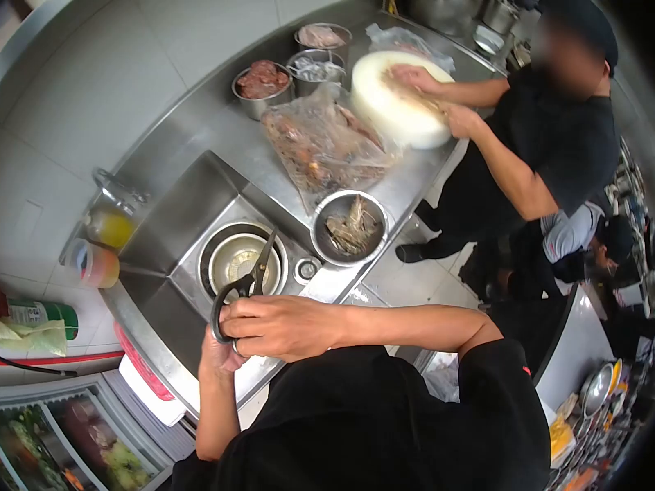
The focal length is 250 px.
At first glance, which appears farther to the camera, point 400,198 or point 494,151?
point 400,198

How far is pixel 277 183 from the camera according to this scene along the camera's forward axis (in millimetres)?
643

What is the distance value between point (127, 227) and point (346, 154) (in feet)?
2.104

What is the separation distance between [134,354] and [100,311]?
24.7cm

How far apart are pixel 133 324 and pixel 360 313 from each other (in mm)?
635

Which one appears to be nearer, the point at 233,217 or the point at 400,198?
the point at 400,198

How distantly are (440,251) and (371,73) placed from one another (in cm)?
99.0

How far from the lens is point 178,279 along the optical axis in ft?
2.880

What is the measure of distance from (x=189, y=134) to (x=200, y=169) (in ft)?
0.977

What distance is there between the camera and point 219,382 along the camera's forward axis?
0.987 ft

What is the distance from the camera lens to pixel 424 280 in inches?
51.58

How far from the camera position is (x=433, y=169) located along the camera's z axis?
712 millimetres

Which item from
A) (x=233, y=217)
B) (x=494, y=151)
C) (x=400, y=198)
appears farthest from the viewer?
(x=233, y=217)

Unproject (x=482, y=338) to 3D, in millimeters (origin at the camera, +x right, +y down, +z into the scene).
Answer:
(207, 121, 269)

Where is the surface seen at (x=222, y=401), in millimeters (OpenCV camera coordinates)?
(-150, 237, 299)

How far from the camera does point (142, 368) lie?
680 mm

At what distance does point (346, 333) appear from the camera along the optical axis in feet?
0.894

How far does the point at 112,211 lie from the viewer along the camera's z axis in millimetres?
497

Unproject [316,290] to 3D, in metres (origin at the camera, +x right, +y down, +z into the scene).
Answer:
(-0.025, 0.106, 0.589)

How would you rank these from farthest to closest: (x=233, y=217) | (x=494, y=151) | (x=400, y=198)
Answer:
(x=233, y=217) > (x=400, y=198) > (x=494, y=151)

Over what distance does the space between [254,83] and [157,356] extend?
2.649ft

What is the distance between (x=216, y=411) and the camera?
292 millimetres
